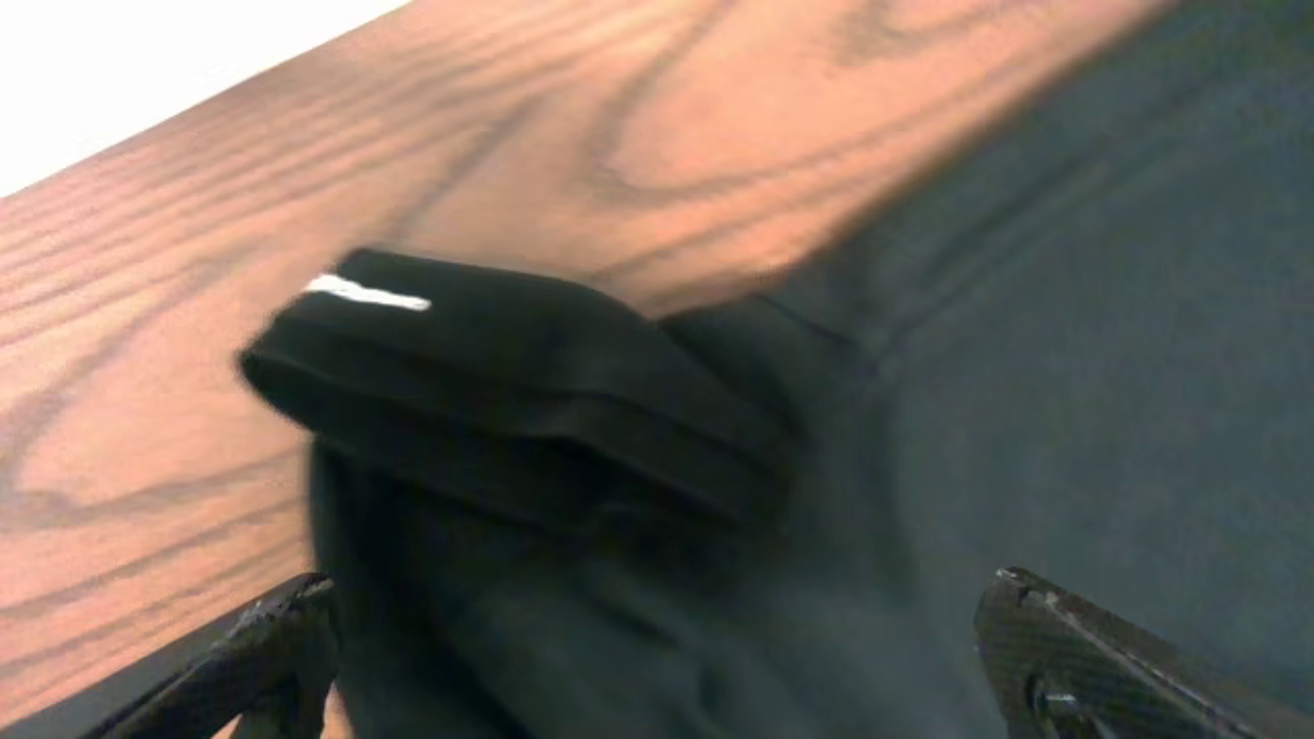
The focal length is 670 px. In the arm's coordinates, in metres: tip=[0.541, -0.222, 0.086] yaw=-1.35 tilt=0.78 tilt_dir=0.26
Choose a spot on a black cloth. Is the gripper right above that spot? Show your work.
Black cloth: pixel (672, 520)
Where the gripper would land: (668, 602)
Offset right in the image: about 0.001 m
Offset up in the image: about 0.021 m
Image right, in the arm's axes = (cos(yaw), sin(yaw)) = (cos(-1.35), sin(-1.35)) = (0.219, -0.976)
Image up, in the arm's axes = (-sin(yaw), cos(yaw)) = (0.976, 0.219)
Move = offset right * image right + offset up * image up = 0.001 * (0.219, -0.976) + 0.021 * (0.976, 0.219) = (0.021, 0.004) m
Goal = tip + move = (0.541, -0.222) + (0.021, 0.004) = (0.562, -0.218) m
Length of the move = sqrt(0.021^2 + 0.004^2) = 0.021 m
Lined up (within 0.02 m)? 0.021 >= 0.02, so no
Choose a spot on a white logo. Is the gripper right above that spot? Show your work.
White logo: pixel (325, 284)
Where the gripper would land: (668, 602)
Offset right in the image: about -0.108 m
Offset up in the image: about 0.092 m
Image right, in the arm's axes = (cos(yaw), sin(yaw)) = (cos(-1.35), sin(-1.35)) = (0.219, -0.976)
Image up, in the arm's axes = (-sin(yaw), cos(yaw)) = (0.976, 0.219)
Move = offset right * image right + offset up * image up = -0.108 * (0.219, -0.976) + 0.092 * (0.976, 0.219) = (0.066, 0.126) m
Goal = tip + move = (0.541, -0.222) + (0.066, 0.126) = (0.607, -0.096) m
Length of the move = sqrt(0.066^2 + 0.126^2) = 0.142 m
Lined up (within 0.02 m)? 0.142 >= 0.02, so no
